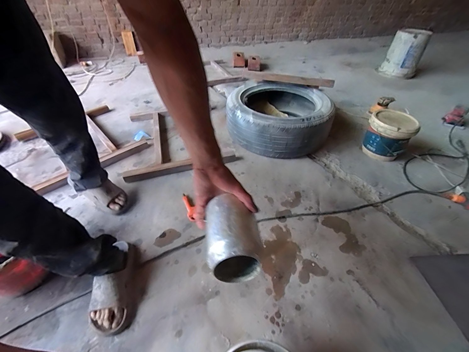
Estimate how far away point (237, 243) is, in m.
0.366
